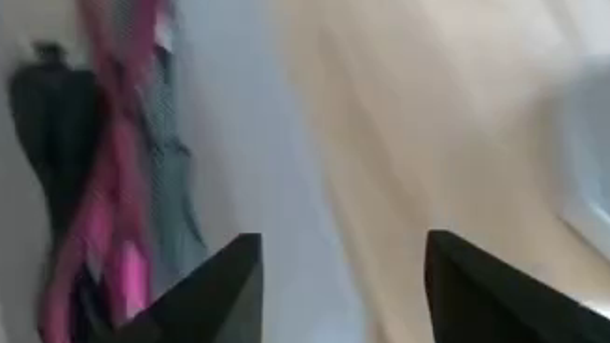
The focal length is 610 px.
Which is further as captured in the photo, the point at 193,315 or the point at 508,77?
the point at 508,77

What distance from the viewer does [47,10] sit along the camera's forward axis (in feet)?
0.770

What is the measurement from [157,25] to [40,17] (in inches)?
1.87

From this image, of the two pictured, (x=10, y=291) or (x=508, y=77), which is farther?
(x=508, y=77)

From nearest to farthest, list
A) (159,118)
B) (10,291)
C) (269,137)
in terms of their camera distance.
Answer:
(10,291)
(159,118)
(269,137)

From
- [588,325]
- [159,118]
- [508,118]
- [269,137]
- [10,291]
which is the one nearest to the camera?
[588,325]

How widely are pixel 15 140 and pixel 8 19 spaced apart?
0.051m

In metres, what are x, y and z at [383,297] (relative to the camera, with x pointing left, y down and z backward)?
(-0.032, 0.051, -0.247)

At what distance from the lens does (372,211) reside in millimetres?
260

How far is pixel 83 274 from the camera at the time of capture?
0.607 ft

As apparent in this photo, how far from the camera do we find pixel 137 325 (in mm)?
70

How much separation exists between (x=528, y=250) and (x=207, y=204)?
153mm

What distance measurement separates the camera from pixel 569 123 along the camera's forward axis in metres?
0.299

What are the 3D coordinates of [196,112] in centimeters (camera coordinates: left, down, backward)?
(4.4, -2.4, -24.4)

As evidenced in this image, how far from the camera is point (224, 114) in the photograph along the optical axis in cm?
24.9

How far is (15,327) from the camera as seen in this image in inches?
7.60

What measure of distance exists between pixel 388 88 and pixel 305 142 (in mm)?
56

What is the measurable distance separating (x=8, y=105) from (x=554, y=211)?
0.817 feet

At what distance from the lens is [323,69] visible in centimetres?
27.7

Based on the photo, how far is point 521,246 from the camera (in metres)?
0.283

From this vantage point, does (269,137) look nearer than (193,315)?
No

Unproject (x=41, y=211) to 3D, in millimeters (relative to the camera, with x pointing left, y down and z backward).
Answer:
(92, 14, -208)

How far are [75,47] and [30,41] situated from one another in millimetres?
16
